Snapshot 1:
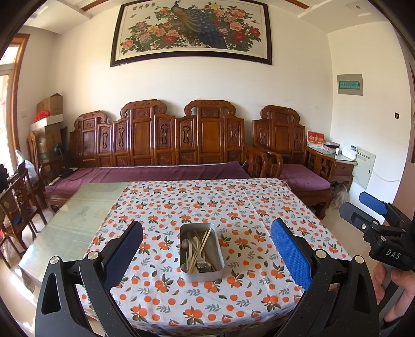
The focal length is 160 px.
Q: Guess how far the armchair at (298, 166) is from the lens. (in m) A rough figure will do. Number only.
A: 1.6
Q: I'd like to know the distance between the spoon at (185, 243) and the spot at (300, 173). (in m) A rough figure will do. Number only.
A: 1.4
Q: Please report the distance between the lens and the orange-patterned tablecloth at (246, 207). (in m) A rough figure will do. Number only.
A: 0.7
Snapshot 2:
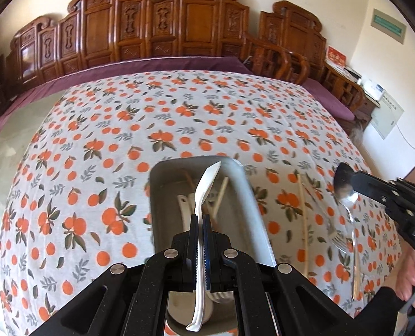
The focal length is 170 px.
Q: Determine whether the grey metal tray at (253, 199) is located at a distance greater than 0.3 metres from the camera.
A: no
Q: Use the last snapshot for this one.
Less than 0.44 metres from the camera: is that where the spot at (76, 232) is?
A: yes
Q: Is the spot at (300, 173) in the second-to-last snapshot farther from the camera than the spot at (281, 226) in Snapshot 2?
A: yes
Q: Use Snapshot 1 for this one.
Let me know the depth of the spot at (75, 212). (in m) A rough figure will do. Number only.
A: 0.6
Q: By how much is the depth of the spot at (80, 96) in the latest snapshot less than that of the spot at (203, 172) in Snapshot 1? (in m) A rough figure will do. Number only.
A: 1.0
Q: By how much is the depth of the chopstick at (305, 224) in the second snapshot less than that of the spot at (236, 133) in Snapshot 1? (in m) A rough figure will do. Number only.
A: 1.3
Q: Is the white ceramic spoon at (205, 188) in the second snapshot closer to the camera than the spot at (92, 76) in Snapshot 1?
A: yes
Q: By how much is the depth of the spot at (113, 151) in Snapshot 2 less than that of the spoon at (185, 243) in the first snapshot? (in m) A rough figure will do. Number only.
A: 0.2
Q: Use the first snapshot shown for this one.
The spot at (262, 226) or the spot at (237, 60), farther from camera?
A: spot at (237, 60)
